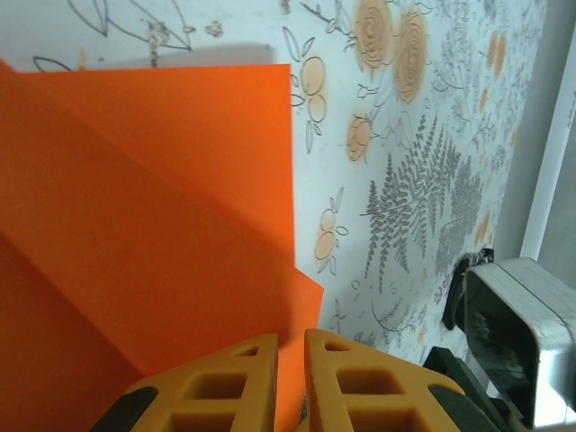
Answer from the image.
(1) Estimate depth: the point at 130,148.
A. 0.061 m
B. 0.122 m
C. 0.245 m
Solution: A. 0.061 m
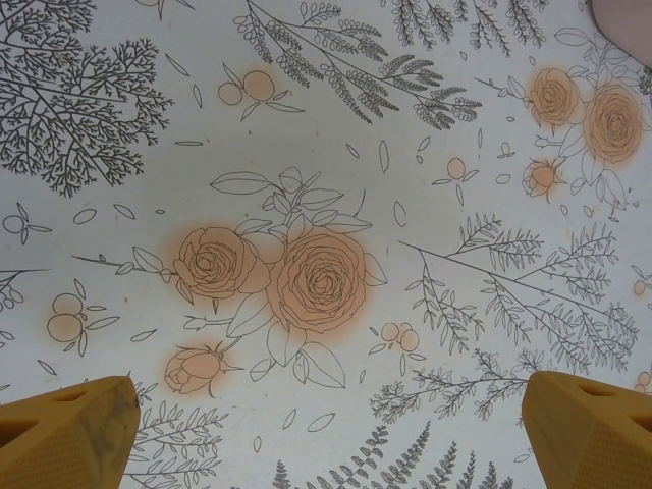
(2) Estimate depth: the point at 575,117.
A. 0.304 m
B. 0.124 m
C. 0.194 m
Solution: C. 0.194 m
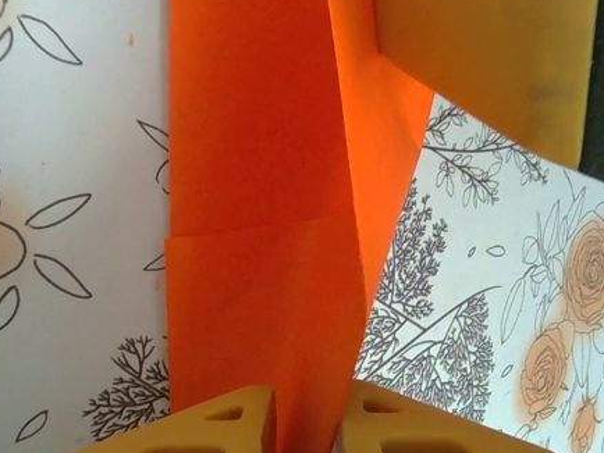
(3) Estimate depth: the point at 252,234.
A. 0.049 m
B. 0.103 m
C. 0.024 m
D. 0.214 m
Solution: B. 0.103 m
